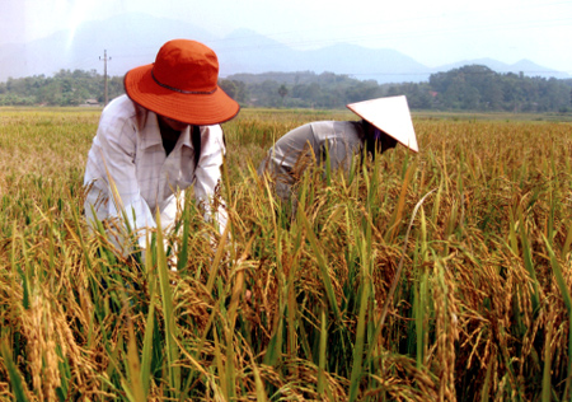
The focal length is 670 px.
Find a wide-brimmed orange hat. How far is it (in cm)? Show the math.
Location: (182, 84)
Opposite edges: (132, 69), (239, 107)
Size in the image = sqrt((239 - 132)**2 + (107 - 69)**2) = 114 px
Real size ~ 36.6 cm
Distance from the camera = focal length * real size / size in the image = 670 * 36.6 / 114 = 215.1 cm
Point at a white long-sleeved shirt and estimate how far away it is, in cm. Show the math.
Location: (149, 169)
Opposite edges: (88, 160), (219, 180)
Size in the image = sqrt((219 - 88)**2 + (180 - 160)**2) = 133 px
Real size ~ 46.0 cm
Distance from the camera = focal length * real size / size in the image = 670 * 46.0 / 133 = 231.7 cm
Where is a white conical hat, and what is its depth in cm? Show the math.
Location: (389, 118)
Opposite edges: (350, 103), (418, 148)
Size in the image = sqrt((418 - 350)**2 + (148 - 103)**2) = 82 px
Real size ~ 35.8 cm
Distance from the camera = focal length * real size / size in the image = 670 * 35.8 / 82 = 292.5 cm
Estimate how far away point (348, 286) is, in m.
1.73
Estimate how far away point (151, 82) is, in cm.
220.9
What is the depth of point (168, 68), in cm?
215.4
